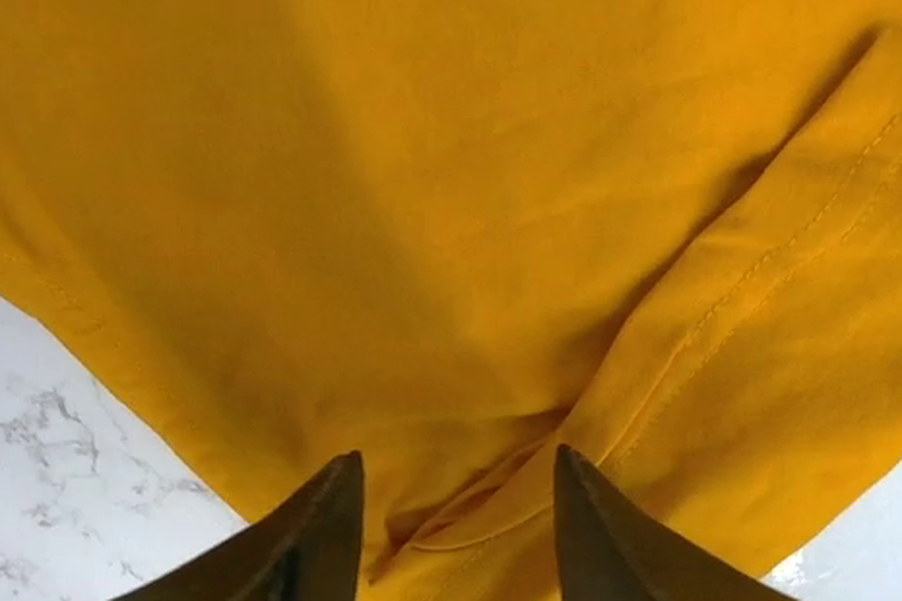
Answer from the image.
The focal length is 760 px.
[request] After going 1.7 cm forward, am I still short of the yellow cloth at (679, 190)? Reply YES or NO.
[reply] YES
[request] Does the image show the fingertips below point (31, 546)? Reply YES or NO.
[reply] NO
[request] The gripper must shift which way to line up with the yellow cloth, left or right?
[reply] right
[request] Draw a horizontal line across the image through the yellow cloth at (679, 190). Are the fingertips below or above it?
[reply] below
